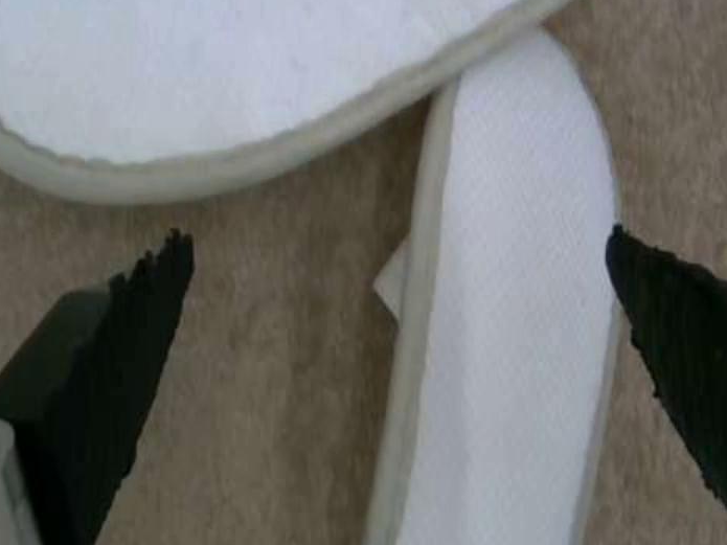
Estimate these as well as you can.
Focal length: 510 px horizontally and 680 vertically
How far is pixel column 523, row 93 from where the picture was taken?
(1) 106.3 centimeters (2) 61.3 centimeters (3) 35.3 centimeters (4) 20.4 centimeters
(4)
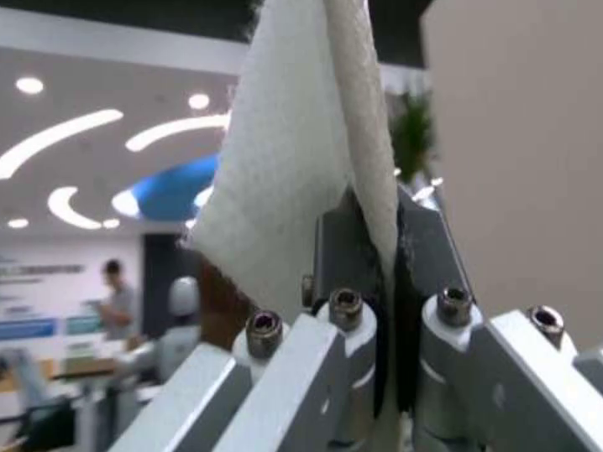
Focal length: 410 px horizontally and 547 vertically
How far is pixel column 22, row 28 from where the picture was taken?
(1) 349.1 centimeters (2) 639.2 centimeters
(1)
